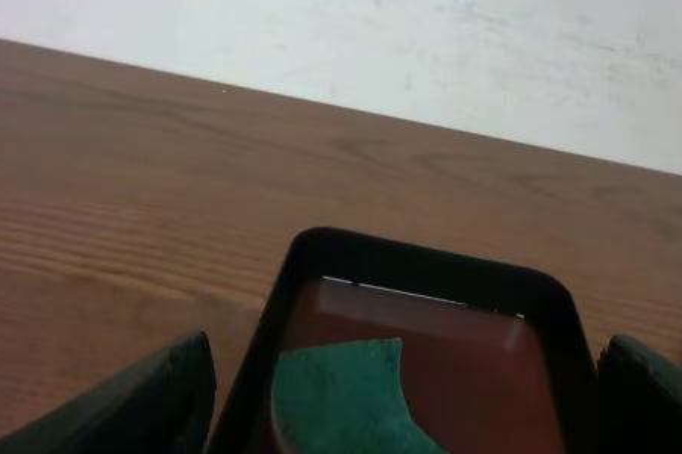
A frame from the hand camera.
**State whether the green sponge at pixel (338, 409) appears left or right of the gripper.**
left

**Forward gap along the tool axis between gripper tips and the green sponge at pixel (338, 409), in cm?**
about 9.2 centimetres

